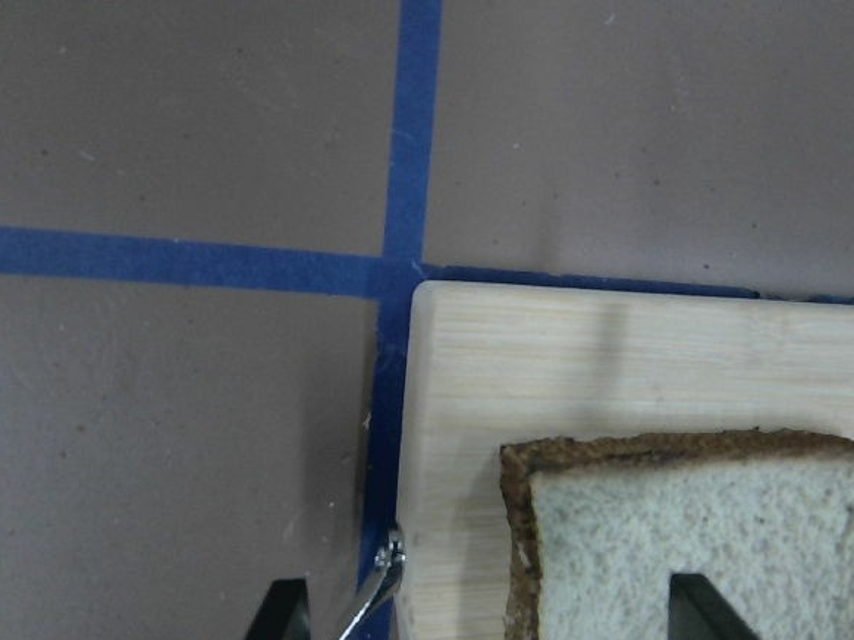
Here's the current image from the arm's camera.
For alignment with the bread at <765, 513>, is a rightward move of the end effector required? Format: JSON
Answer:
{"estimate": true}
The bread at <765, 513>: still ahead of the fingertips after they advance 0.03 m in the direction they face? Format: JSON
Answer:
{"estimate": false}
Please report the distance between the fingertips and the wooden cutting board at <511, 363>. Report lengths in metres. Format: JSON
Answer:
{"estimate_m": 0.055}
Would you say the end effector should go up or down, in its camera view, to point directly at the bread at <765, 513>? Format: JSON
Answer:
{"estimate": "up"}
